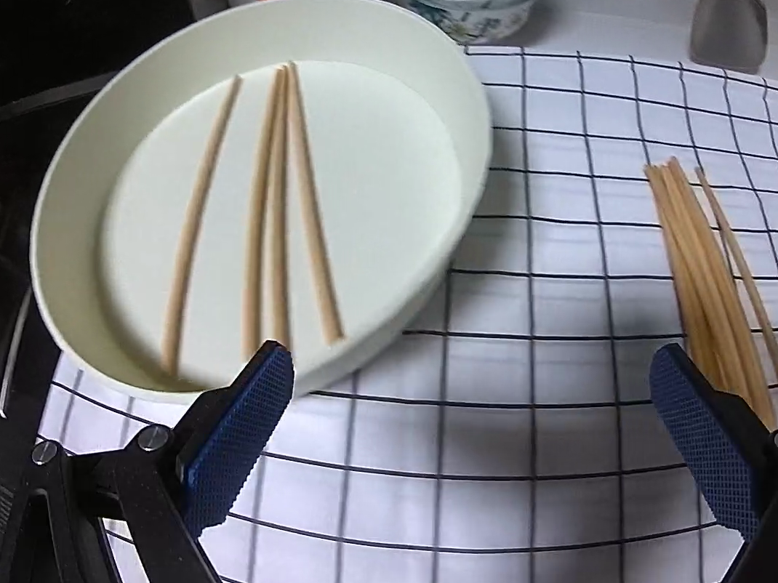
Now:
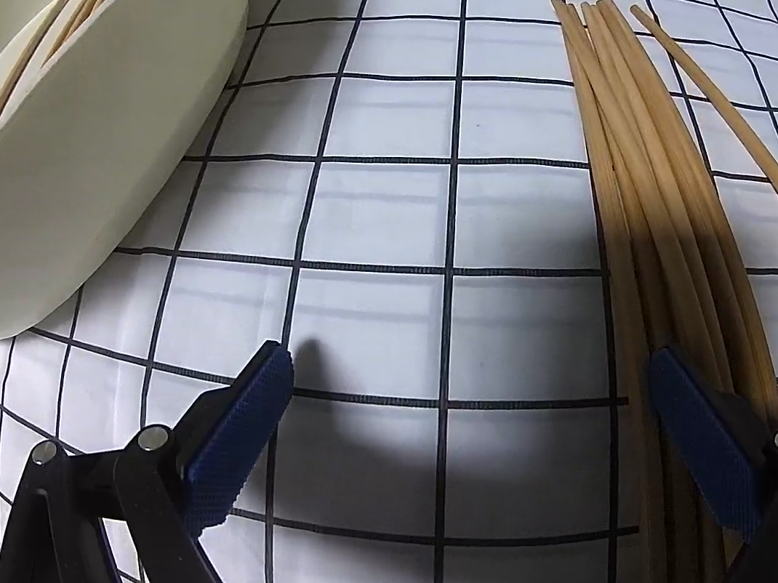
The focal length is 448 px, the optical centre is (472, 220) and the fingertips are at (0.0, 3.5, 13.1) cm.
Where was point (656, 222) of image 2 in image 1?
[708, 310]
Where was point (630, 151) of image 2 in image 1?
[694, 270]
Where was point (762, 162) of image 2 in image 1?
[758, 267]
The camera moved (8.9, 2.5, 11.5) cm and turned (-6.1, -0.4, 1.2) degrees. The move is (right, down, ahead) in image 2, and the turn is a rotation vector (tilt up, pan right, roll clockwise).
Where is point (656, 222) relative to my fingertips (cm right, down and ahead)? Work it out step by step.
In image 1: (708, 310)
Lens distortion: too large to triangulate
Depth: about 13.6 cm
Right of the camera: about 6.0 cm
Down from the camera: about 0.0 cm
From the fingertips = (right, down, depth) - fingertips = (6.0, 0.0, 13.6) - (0.0, 3.5, 13.1) = (6.0, -3.5, 0.5) cm
Between the fingers? no
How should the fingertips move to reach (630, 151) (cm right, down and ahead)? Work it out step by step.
In image 1: (694, 270)
Lens distortion: too large to triangulate
Depth: about 14.8 cm
Right of the camera: about 5.5 cm
Down from the camera: about -2.4 cm
From the fingertips = (right, down, depth) - fingertips = (5.5, -2.4, 14.8) - (0.0, 3.5, 13.1) = (5.5, -5.9, 1.7) cm
Between the fingers? no
